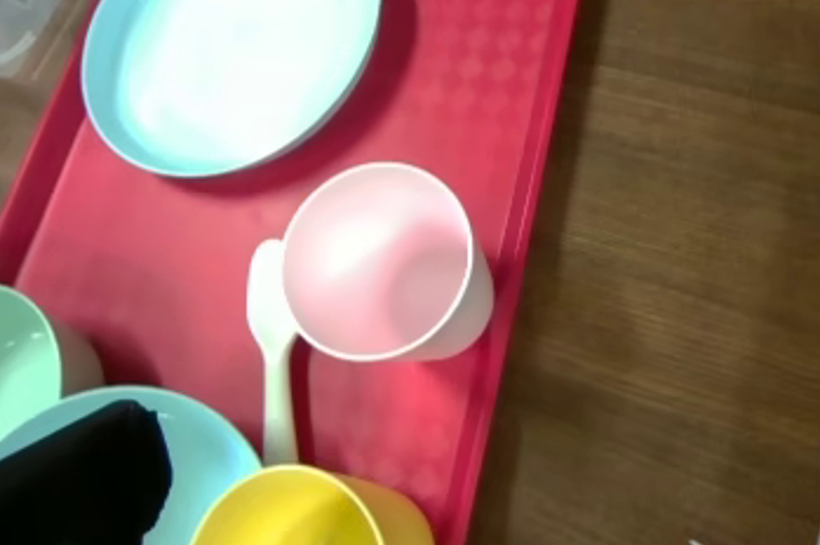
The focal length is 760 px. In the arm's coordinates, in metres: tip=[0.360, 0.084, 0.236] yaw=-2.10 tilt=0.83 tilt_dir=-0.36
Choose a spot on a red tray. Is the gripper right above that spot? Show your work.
Red tray: at (125, 245)
Spot straight below the gripper: (626, 461)
Error right in the picture ≈ -0.263 m
Error up in the picture ≈ 0.107 m
Picture right, in the arm's axes = (cos(yaw), sin(yaw)) = (cos(-2.10), sin(-2.10)) = (-0.505, -0.863)
Picture up, in the arm's axes = (-sin(yaw), cos(yaw)) = (0.863, -0.505)
Move = error right × picture right + error up × picture up = -0.263 × (-0.505, -0.863) + 0.107 × (0.863, -0.505) = (0.225, 0.173) m
Goal = tip + move = (0.360, 0.084) + (0.225, 0.173) = (0.585, 0.257) m
Distance to move = √(0.225² + 0.173²) = 0.284 m
Lined up (within 0.02 m)? 0.284 ≥ 0.02, so no
